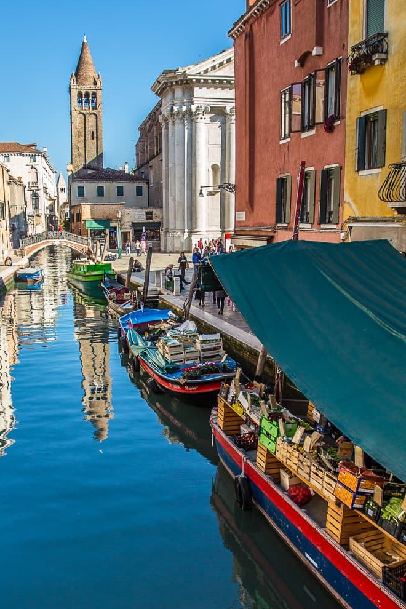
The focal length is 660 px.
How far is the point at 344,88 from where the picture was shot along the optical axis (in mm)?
18771

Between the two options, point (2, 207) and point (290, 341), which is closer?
point (290, 341)

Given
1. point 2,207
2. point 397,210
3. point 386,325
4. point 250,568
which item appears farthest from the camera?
point 2,207

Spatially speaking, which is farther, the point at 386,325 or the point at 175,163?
the point at 175,163

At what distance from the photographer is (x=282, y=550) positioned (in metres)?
9.61

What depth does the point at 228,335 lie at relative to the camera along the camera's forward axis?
20.2 m

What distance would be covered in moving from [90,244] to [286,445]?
4942 cm

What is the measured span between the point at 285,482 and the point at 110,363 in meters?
13.5

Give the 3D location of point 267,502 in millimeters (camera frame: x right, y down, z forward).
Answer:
(973, 2993, 9827)

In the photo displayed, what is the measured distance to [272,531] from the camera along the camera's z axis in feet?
33.2

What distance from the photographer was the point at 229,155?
49079 millimetres

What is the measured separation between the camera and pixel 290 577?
8927mm

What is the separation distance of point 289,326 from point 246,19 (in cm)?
2242

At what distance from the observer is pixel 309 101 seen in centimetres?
2133

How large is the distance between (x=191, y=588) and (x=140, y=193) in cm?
6867

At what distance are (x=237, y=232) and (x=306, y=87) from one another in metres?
8.76

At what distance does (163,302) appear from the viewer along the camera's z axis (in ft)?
95.5

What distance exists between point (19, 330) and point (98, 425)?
1415 centimetres

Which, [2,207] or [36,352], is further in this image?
[2,207]

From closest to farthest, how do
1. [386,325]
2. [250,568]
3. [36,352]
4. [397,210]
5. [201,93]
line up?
[386,325] < [250,568] < [397,210] < [36,352] < [201,93]

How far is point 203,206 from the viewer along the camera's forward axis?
48608mm

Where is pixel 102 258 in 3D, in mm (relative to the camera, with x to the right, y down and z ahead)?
(-7225, -3227, 47313)

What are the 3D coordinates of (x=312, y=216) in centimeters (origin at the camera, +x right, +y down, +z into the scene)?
(341, -273, 2105)
